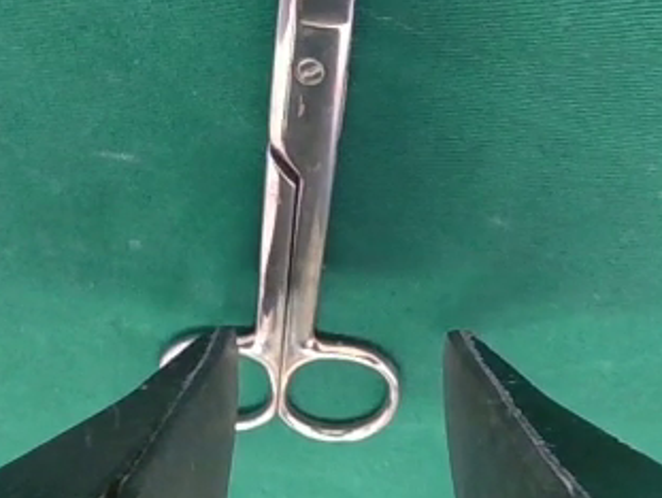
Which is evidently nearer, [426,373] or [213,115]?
[213,115]

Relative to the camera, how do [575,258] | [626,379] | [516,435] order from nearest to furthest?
1. [516,435]
2. [575,258]
3. [626,379]

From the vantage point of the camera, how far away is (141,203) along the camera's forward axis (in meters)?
0.14

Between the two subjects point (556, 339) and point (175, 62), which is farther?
point (556, 339)

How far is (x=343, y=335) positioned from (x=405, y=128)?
0.163ft

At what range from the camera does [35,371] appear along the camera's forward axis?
0.577 feet

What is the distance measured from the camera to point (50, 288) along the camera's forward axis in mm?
158

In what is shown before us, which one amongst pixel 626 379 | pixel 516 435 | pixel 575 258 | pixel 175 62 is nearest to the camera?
pixel 516 435

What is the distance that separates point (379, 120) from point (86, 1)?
0.05 metres

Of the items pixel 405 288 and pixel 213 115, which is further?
pixel 405 288

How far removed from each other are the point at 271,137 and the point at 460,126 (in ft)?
0.10

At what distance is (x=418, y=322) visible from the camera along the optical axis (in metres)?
0.16

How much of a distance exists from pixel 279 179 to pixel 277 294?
27mm

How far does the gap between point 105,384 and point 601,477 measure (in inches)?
4.77

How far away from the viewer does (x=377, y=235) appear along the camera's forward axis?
145mm

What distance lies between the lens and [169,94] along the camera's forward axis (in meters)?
0.13

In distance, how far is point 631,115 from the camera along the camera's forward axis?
0.13 meters

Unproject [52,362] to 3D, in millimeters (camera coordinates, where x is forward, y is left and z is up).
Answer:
(174, 58, -24)

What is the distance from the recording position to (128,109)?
0.13 m

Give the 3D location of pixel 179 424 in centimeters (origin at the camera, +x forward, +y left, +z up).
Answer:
(10.1, 1.8, -2.1)

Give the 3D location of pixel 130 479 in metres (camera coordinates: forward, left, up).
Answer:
(0.083, 0.020, -0.023)

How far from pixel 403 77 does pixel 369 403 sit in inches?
3.12

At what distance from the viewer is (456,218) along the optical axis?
5.57 inches
